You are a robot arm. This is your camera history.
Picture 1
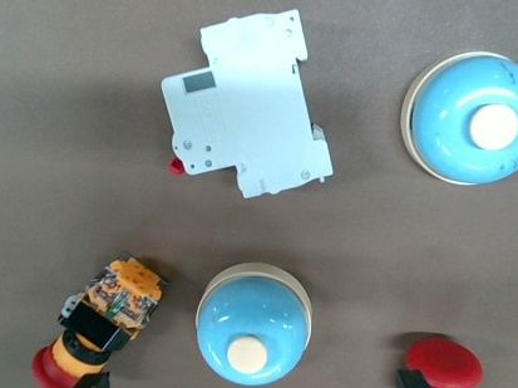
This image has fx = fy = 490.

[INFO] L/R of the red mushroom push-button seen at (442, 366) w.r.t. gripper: right
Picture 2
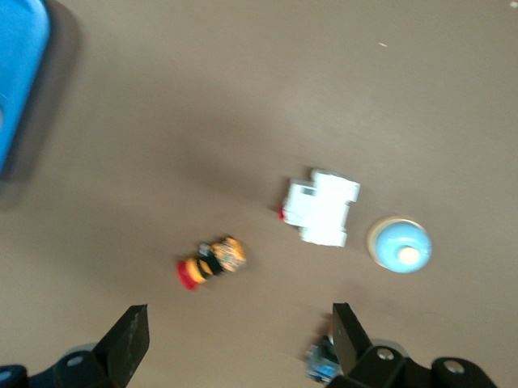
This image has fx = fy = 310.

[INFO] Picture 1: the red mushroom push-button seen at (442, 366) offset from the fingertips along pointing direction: 0.080m
